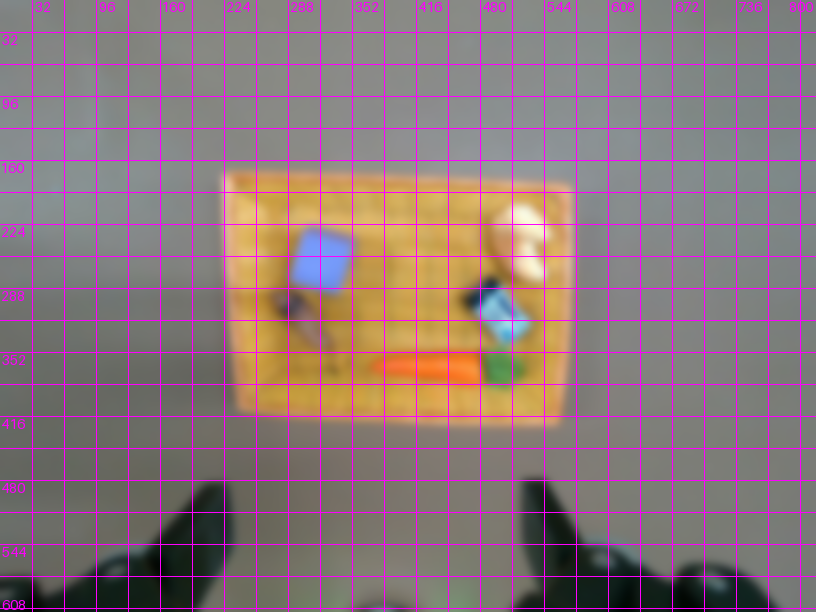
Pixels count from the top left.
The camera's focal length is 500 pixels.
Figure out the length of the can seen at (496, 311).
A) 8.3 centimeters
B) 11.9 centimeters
A)
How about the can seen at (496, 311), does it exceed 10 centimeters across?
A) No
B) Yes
A)
